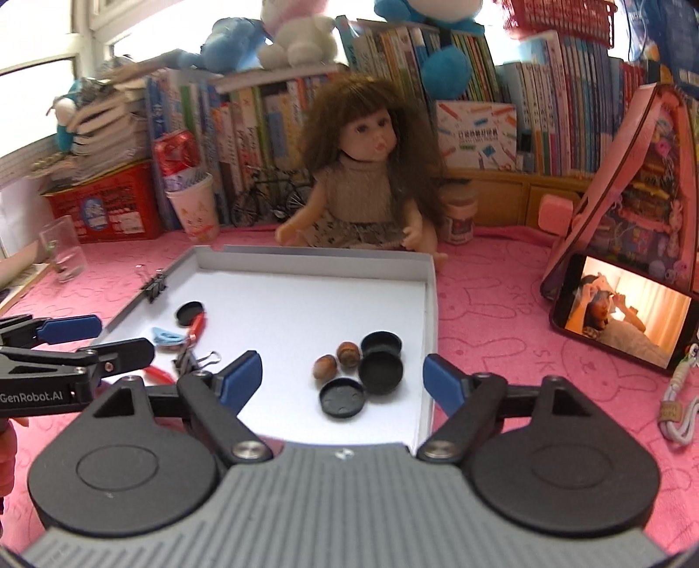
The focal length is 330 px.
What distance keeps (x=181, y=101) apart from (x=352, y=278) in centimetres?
42.0

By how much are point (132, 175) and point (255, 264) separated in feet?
1.095

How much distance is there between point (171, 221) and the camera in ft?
1.792

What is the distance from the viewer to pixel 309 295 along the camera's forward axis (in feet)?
1.120

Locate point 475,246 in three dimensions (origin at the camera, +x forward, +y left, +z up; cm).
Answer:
(41.5, -17.5, 4.4)

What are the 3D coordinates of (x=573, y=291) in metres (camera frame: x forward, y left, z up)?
(0.251, -0.213, -0.012)

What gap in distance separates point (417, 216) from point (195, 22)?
69.8cm

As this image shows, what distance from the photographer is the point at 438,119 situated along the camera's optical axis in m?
0.395

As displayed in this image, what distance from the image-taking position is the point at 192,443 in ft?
0.177

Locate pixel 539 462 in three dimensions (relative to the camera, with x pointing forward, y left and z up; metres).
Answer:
(0.046, -0.037, -0.035)

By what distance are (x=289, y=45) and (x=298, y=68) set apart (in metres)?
0.063

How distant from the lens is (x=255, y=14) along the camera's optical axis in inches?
18.14

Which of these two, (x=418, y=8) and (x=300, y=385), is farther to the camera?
(x=418, y=8)

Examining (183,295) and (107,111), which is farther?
(107,111)

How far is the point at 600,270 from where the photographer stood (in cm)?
23.3

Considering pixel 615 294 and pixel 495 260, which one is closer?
pixel 615 294

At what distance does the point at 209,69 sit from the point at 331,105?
0.311 m

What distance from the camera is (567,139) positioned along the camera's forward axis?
1.239 ft

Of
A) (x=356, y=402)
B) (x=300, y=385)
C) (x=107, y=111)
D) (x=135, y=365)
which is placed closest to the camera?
(x=135, y=365)

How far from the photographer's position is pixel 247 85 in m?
0.432

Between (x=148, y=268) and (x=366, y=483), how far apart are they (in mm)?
497

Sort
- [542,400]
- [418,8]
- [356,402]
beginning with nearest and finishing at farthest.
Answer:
1. [542,400]
2. [356,402]
3. [418,8]

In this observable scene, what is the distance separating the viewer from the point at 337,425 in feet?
0.690
